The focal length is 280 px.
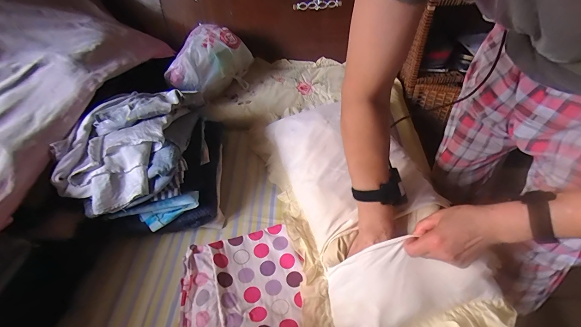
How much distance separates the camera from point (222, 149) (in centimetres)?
79.4

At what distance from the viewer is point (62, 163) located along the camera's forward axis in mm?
552

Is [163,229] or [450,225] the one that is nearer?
[450,225]

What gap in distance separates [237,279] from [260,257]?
61mm

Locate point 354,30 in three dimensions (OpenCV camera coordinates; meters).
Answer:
(0.087, -0.181, 0.383)

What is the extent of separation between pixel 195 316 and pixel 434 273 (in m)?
0.423

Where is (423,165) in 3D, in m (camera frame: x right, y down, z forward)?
(0.356, 0.006, 0.753)

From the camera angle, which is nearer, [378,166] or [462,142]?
[378,166]

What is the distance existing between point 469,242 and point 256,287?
0.380 m

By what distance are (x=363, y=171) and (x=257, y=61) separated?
0.706 m

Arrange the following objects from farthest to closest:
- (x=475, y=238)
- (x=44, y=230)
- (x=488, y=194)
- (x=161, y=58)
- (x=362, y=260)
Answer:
(x=161, y=58), (x=488, y=194), (x=44, y=230), (x=362, y=260), (x=475, y=238)

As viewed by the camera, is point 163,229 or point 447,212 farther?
point 163,229

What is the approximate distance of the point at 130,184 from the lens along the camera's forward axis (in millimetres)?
550

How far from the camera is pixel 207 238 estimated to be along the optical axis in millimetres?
653

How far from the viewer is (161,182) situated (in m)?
0.551

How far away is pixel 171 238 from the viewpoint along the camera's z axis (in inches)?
26.02

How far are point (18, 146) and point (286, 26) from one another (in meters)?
1.118

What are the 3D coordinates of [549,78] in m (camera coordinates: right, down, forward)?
(0.447, -0.146, 0.484)

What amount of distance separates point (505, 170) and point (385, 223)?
485 millimetres

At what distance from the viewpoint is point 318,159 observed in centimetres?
63.8

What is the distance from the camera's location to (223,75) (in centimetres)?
89.3

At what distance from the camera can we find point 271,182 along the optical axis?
735mm

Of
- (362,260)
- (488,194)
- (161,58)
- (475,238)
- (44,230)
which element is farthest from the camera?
(161,58)
